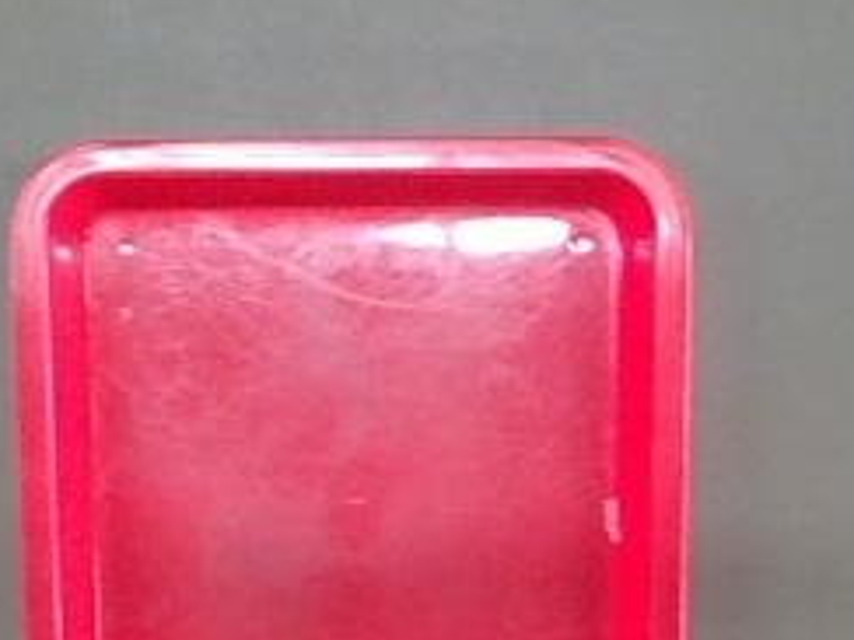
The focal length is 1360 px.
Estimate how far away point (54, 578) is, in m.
0.54
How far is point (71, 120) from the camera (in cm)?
55.1
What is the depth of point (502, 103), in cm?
54.9
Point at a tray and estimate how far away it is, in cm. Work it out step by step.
Pixel: (358, 389)
Opposite edges: (26, 549), (684, 549)
Apparent size = 684 - 26 = 658 px
Physical size ≈ 26.3 cm
Depth = focal length · physical size / apparent size = 1360 · 26.3 / 658 = 54.4 cm
